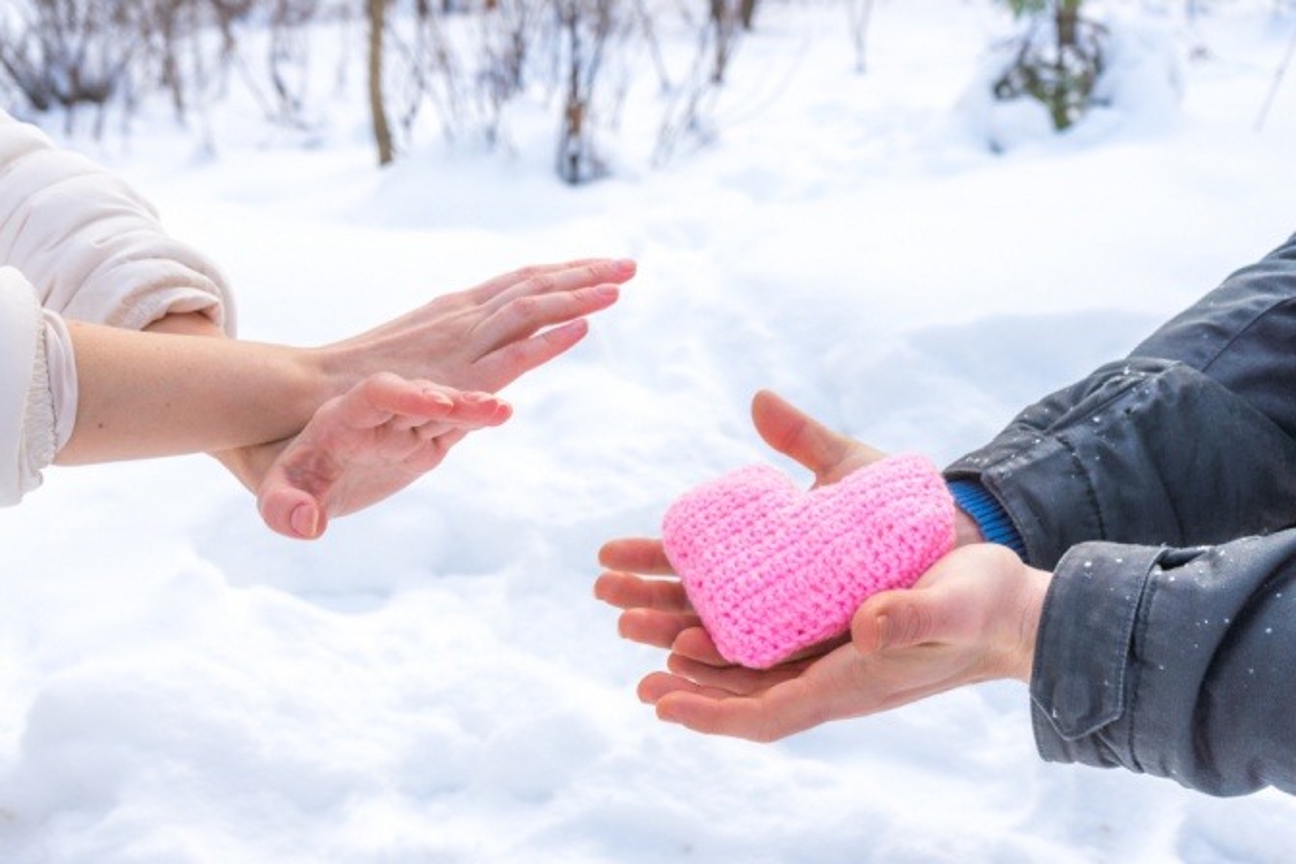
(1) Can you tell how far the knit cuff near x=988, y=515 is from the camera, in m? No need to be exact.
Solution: About 0.92 metres.
